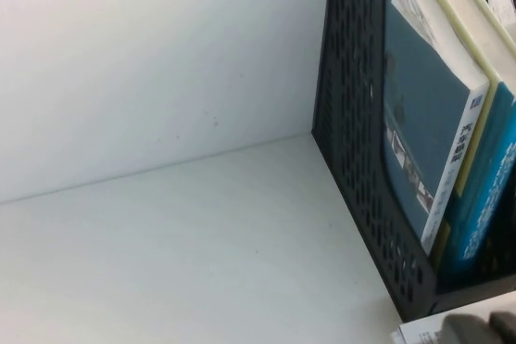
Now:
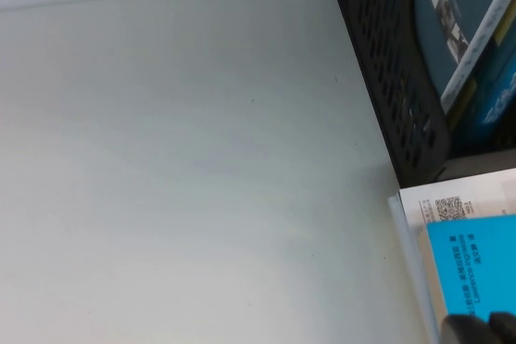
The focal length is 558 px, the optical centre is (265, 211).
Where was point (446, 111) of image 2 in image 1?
[427, 252]
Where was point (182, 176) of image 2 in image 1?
[198, 330]
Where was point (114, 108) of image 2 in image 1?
[133, 272]
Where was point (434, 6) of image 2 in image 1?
[402, 166]
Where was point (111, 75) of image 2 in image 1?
[129, 243]
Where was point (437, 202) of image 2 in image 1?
[437, 334]
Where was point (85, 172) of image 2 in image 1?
[109, 336]
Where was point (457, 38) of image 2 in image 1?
[423, 193]
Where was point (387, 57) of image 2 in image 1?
[371, 205]
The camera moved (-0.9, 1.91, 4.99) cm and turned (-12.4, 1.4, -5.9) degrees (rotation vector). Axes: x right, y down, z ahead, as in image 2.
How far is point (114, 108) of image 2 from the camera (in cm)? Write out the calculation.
Same point in image 1: (133, 272)
Lens distortion: small
With the camera's turn undone = (133, 272) rotated by (12.4, -1.4, 5.9) degrees = (119, 136)
Parallax in y = 136 - 108 = 28 px
Pixels from centre = 136 - 211 = -75 px
Depth = (focal length × move down - pixels from centre × move ahead) / parallax = (558 × 1.91 - (-75) × 4.99) / 28 = (1065.78 - (-374.25)) / 28 = 1440.03 / 28 = 51.4 cm
